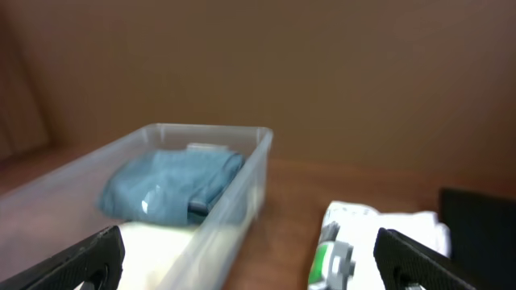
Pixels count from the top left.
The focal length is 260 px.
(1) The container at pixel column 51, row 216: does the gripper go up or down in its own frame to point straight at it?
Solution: Down
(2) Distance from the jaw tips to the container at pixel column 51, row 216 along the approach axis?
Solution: About 21.2 cm
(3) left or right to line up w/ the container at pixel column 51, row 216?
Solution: Left
